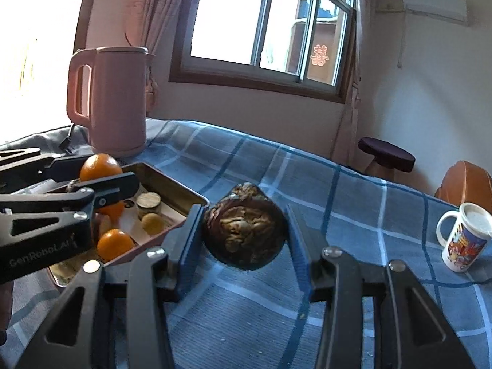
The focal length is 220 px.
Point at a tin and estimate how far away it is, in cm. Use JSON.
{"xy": [174, 186], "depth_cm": 29.1}
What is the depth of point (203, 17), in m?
1.163
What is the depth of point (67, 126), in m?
0.433
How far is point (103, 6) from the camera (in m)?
0.746
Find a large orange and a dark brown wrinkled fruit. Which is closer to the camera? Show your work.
Large orange: pixel (99, 167), depth ≈ 13.4 cm
Dark brown wrinkled fruit: pixel (245, 228), depth ≈ 9.7 cm
Comparison: 9.7 < 13.4
Closer: dark brown wrinkled fruit
